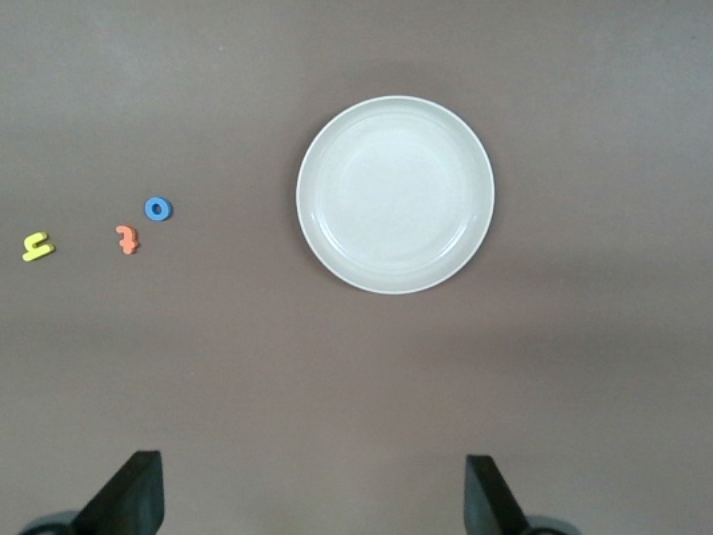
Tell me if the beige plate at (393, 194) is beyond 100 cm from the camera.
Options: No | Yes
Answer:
No
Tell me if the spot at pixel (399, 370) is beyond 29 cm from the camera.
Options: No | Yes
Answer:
Yes
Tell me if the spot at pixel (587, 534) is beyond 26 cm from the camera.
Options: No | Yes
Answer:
Yes
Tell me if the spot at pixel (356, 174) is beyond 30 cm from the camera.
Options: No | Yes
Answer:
Yes
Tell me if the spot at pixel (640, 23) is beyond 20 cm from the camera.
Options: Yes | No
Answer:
Yes
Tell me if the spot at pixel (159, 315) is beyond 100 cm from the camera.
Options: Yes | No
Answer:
No
